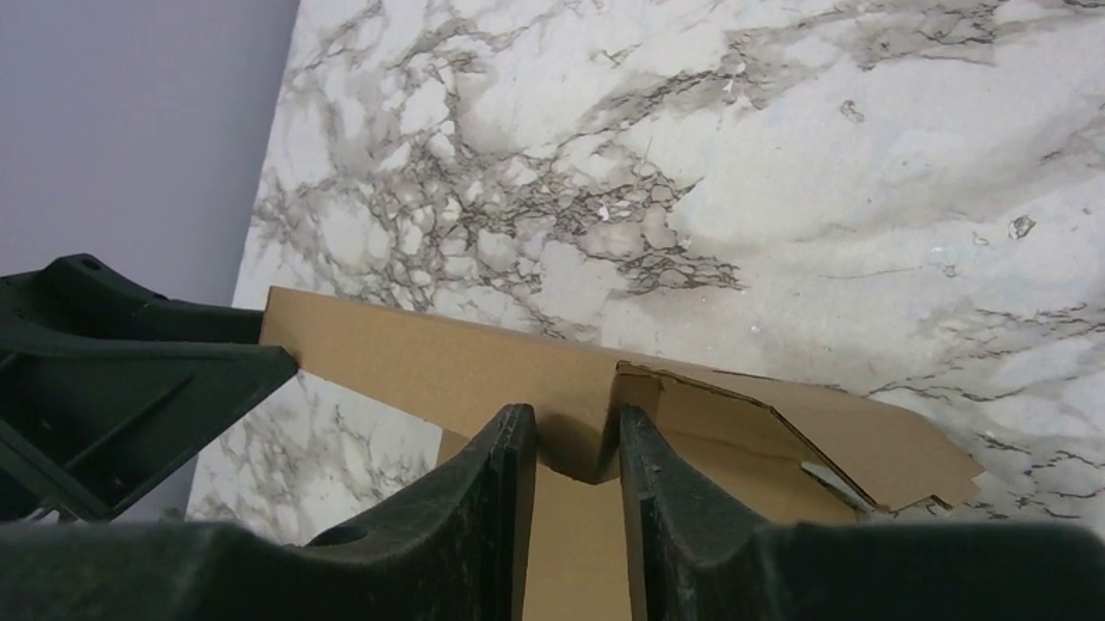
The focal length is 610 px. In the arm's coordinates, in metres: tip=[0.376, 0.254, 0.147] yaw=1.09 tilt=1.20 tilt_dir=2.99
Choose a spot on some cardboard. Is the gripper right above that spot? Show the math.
Cardboard: at (753, 427)
Where the gripper would land: (576, 418)
Error right in the picture: about -0.012 m, after correcting for the viewing angle (in raw pixels, the point is right of the landing spot)
Error up in the picture: about 0.004 m
Picture right, in the arm's axes = (cos(yaw), sin(yaw)) = (cos(1.09), sin(1.09)) = (0.462, 0.887)
Picture up, in the arm's axes = (-sin(yaw), cos(yaw)) = (-0.887, 0.462)
Move = error right * picture right + error up * picture up = -0.012 * (0.462, 0.887) + 0.004 * (-0.887, 0.462) = (-0.009, -0.009) m
Target = tip + move = (0.376, 0.254) + (-0.009, -0.009) = (0.367, 0.245) m
Distance to move = sqrt((-0.009)^2 + (-0.009)^2) = 0.013 m
Lined up (within 0.02 m)? 0.013 < 0.02, so yes
